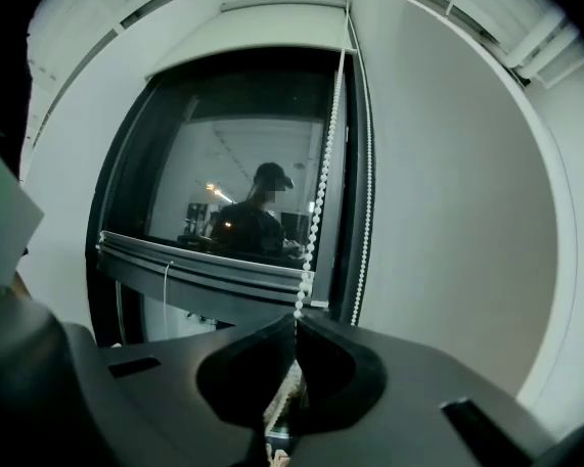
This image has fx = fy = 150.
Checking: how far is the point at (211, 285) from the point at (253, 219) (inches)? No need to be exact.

6 inches

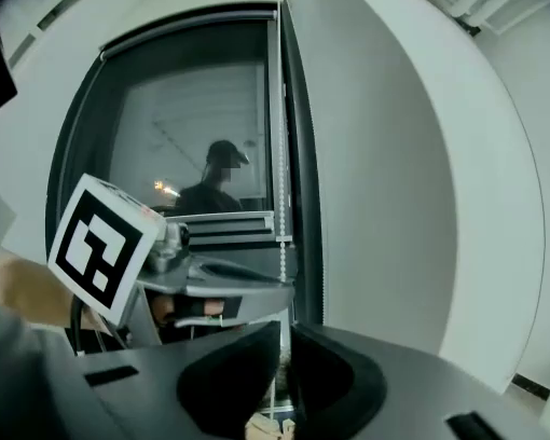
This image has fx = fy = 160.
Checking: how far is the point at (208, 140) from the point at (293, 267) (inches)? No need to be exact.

14 inches

